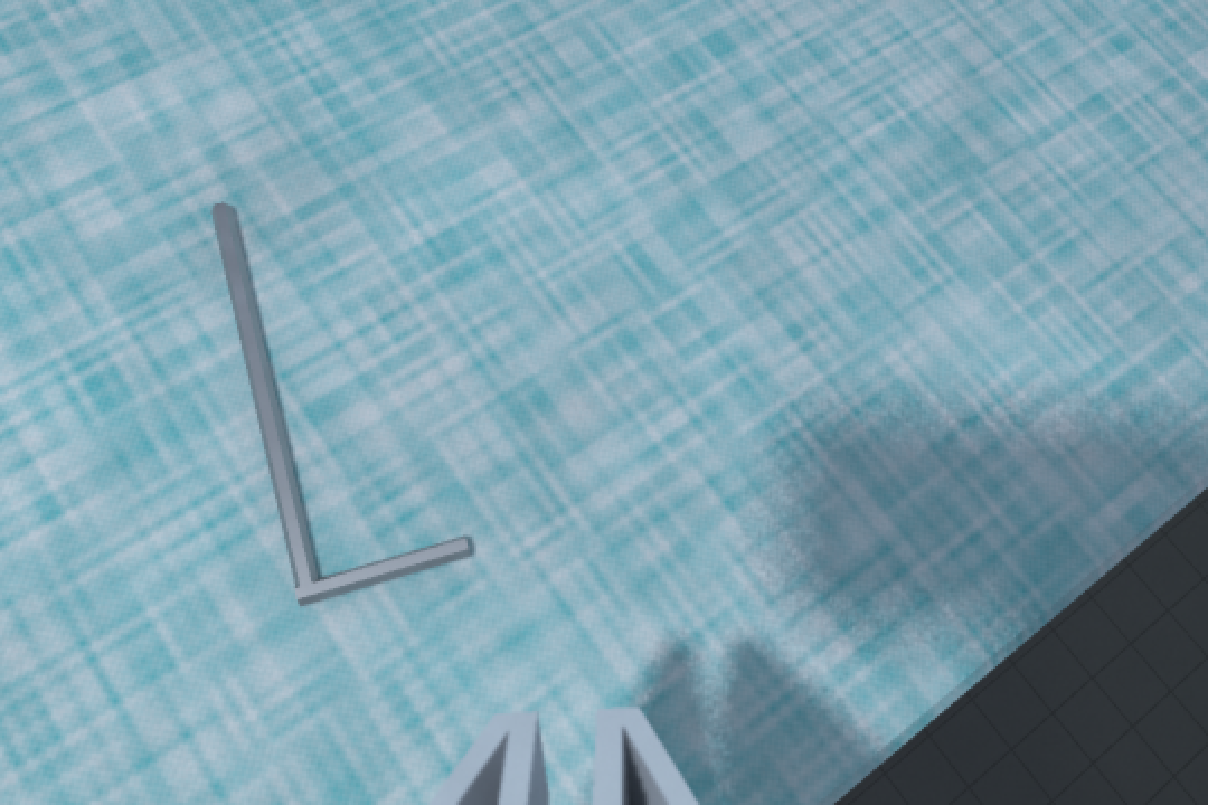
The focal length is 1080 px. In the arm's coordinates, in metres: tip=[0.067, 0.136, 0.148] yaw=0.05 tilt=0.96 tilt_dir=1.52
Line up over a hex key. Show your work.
Hex key: at (280, 457)
Spot straight below the gripper: (554, 786)
Gap right in the image ≈ -0.045 m
Gap up in the image ≈ 0.053 m
Image right, in the arm's axes = (cos(yaw), sin(yaw)) = (cos(0.05), sin(0.05)) = (0.999, 0.050)
Image up, in the arm's axes = (-sin(yaw), cos(yaw)) = (-0.050, 0.999)
Move = gap right × image right + gap up × image up = -0.045 × (0.999, 0.050) + 0.053 × (-0.050, 0.999) = (-0.048, 0.051) m
New position = tip + move = (0.067, 0.136) + (-0.048, 0.051) = (0.019, 0.187) m
Length of the move = √((-0.048)² + 0.051²) = 0.070 m
Lined up before moving (within 0.02 m)? 0.070 ≥ 0.02, so no
